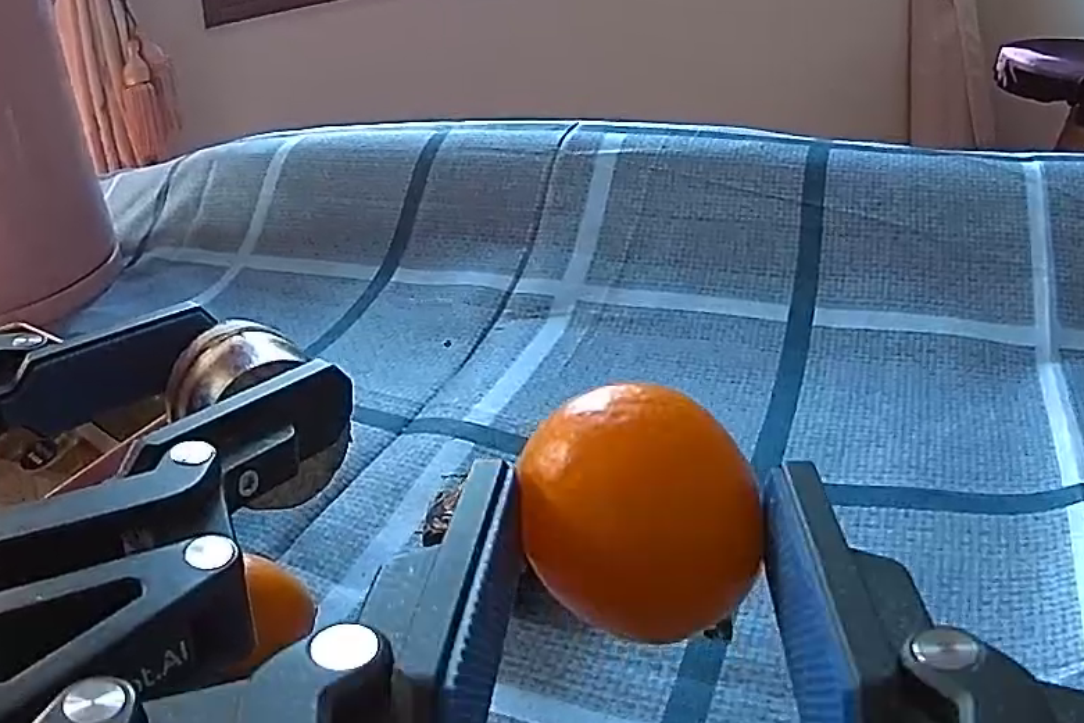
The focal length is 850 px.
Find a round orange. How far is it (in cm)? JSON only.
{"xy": [637, 496], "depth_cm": 11.1}
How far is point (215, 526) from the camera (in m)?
0.115
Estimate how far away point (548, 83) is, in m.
1.534
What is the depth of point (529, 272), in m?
0.401
